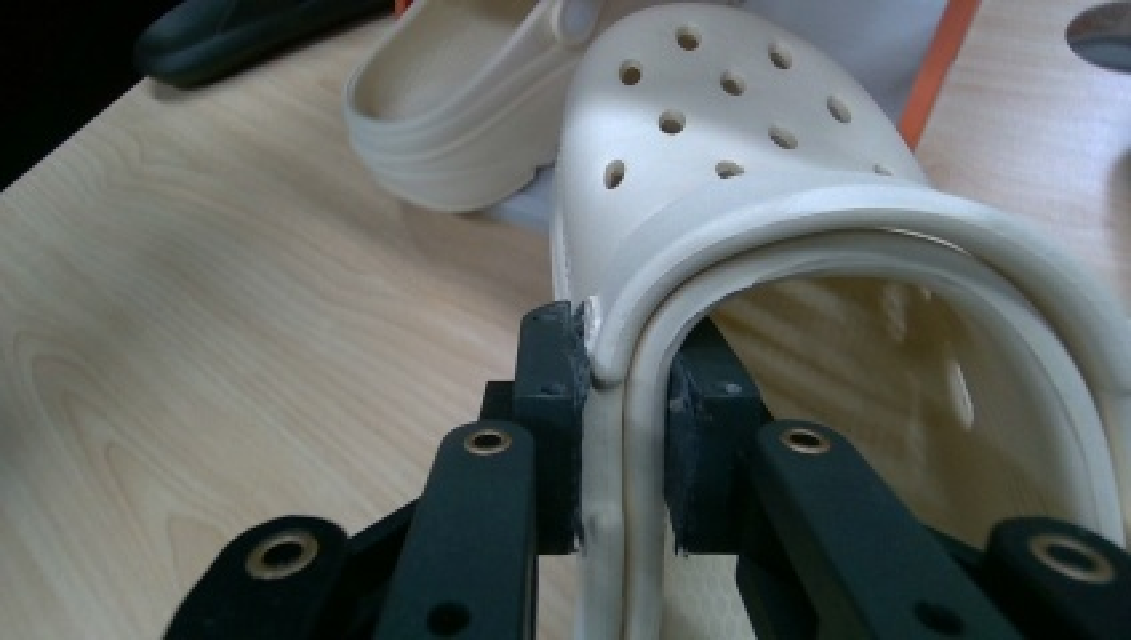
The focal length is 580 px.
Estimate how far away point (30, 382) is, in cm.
29.3
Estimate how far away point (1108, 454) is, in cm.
9.5
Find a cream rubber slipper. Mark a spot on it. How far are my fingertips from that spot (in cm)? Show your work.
Where the fingertips would meet: at (610, 353), depth ≈ 11.2 cm
Cream rubber slipper: at (924, 332), depth ≈ 16.7 cm
Forward = object depth - fingertip depth = 16.7 - 11.2 = 5.5 cm
Right of the fingertips ≈ 9.5 cm
Down from the fingertips ≈ -0.3 cm
Straight-line distance = √(forward² + right² + down²) = √(5.5² + 9.5² + (-0.3)²) = 11.0 cm
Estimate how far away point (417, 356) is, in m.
0.24
